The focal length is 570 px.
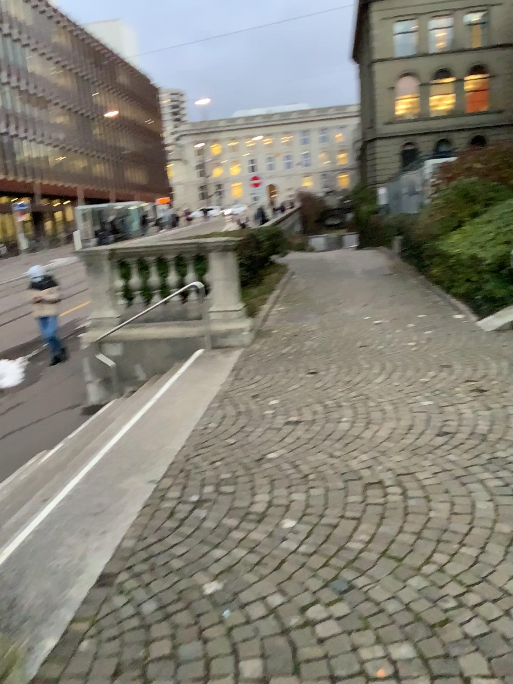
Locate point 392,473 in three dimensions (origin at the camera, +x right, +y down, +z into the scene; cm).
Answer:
(83, 84, 342)

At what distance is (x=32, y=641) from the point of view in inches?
87.5

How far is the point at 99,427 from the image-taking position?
488 centimetres

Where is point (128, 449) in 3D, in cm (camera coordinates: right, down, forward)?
(-95, 86, 424)

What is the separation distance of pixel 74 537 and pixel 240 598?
111 centimetres

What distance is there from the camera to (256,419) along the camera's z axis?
4.57 metres

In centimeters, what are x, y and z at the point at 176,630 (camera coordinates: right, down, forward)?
(-32, 119, 228)

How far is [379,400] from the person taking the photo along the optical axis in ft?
15.6

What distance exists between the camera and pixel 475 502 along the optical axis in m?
3.02

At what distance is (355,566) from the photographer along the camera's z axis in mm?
2547

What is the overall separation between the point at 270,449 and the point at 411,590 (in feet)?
5.75

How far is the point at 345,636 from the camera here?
2.13 m

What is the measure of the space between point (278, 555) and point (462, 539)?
0.87 metres

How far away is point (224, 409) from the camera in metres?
4.86

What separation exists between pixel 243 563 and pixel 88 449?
83.8 inches

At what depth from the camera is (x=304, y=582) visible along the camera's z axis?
8.16ft

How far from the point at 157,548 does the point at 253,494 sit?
689mm
